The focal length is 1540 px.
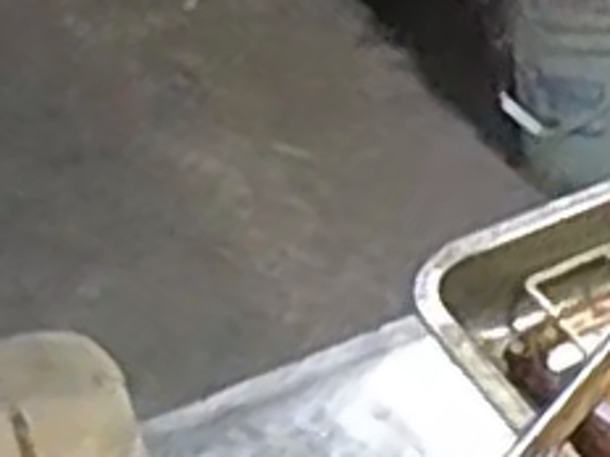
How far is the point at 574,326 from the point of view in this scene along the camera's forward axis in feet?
2.313

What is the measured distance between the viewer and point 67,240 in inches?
91.16

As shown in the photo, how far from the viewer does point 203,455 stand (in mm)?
814

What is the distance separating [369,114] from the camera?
245.3 cm

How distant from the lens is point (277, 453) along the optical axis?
80.9 cm

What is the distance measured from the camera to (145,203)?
2357 mm

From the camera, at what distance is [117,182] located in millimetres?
2382

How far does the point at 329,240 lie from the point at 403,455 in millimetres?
1508

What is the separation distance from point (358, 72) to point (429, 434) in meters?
1.773

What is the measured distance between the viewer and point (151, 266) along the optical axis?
7.572ft

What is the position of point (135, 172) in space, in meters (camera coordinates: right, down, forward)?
(-0.255, -0.085, 2.409)

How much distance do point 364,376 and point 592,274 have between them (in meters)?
0.163

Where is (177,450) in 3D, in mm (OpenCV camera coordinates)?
(-66, 117, 818)

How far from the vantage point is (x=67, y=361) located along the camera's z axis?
70.3cm

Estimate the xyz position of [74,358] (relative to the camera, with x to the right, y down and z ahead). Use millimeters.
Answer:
(-101, 58, 702)
